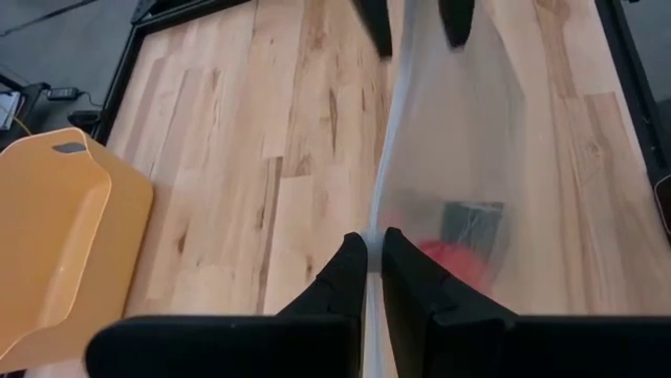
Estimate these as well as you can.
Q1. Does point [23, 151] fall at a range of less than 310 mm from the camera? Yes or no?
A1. no

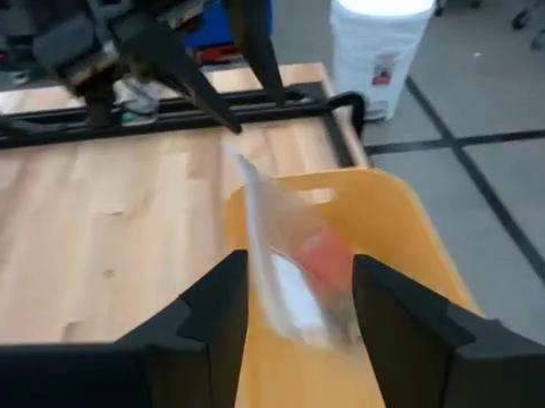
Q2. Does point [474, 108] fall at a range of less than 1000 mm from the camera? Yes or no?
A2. no

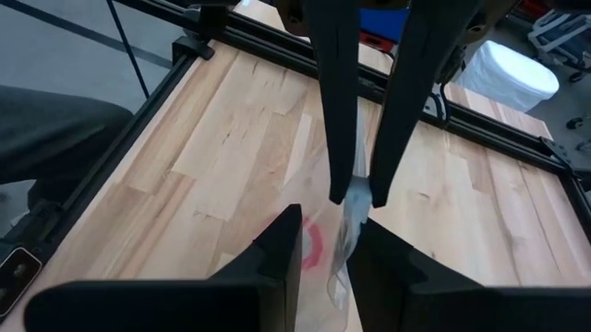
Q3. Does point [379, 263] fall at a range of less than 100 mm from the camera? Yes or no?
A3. yes

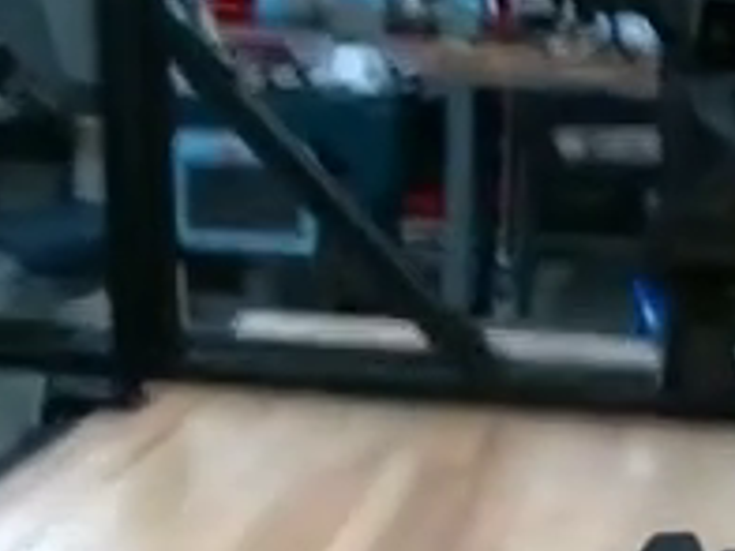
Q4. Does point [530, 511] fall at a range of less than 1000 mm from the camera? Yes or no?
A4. yes

